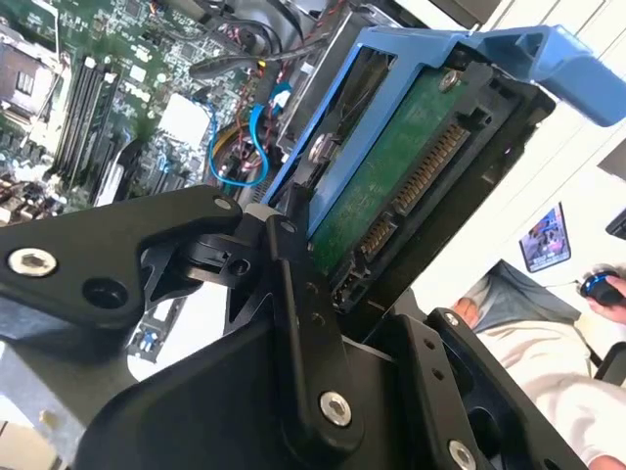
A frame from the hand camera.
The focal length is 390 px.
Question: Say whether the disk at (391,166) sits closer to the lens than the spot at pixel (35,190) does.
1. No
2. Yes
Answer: 2. Yes

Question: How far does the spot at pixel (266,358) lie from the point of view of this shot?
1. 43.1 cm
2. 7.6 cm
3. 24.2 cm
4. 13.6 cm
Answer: 2. 7.6 cm

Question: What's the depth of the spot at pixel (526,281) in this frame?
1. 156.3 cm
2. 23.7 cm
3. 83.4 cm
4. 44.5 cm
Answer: 3. 83.4 cm

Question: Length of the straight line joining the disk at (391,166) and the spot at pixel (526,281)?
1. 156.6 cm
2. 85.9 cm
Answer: 2. 85.9 cm

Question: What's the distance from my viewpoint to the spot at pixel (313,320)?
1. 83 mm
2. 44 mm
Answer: 1. 83 mm

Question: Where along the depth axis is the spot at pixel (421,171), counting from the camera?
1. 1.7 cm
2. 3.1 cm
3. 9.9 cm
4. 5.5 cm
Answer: 3. 9.9 cm

